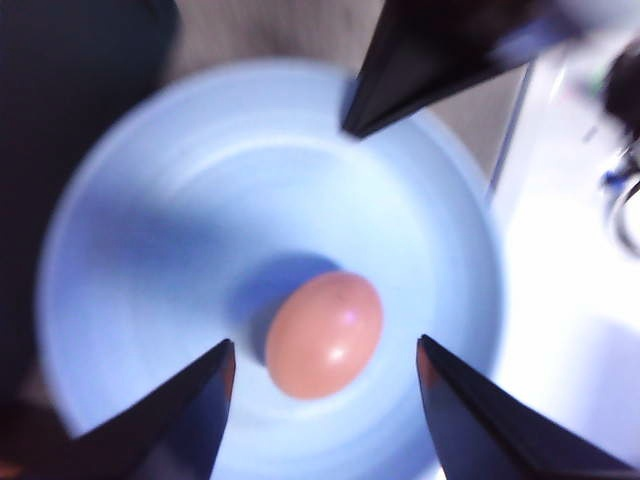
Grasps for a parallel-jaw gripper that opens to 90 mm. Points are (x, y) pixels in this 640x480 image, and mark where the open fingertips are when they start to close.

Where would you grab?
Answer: [[262, 292], [373, 372]]

